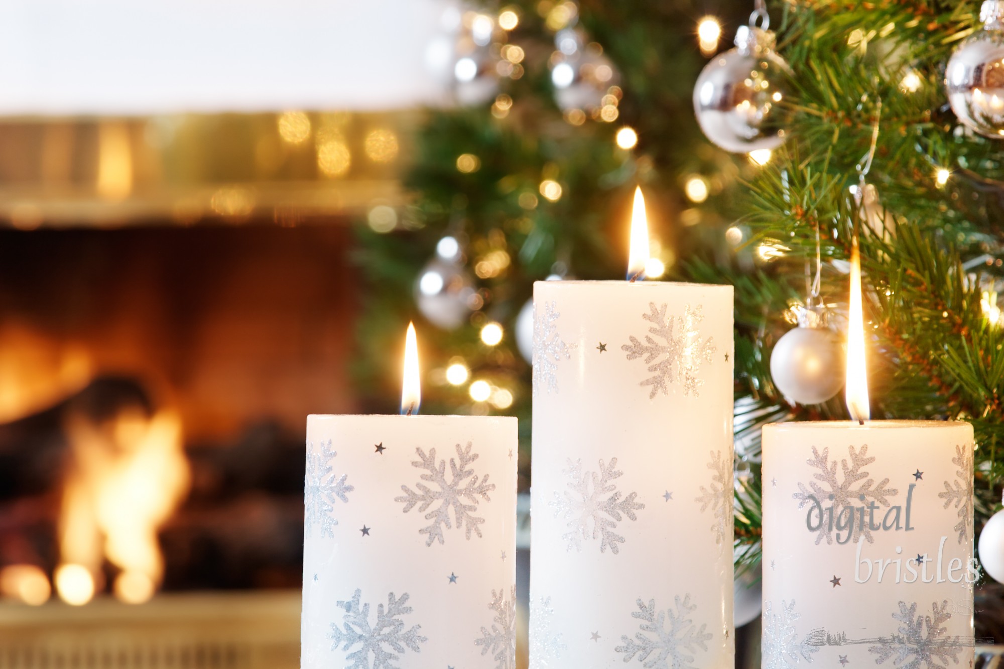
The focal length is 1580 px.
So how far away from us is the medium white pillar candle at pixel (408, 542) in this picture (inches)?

21.0 inches

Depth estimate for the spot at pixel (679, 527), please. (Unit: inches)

21.4 inches

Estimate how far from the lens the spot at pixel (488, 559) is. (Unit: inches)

21.3 inches

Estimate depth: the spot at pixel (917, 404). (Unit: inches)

25.1 inches

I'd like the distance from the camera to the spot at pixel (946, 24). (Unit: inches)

27.2 inches

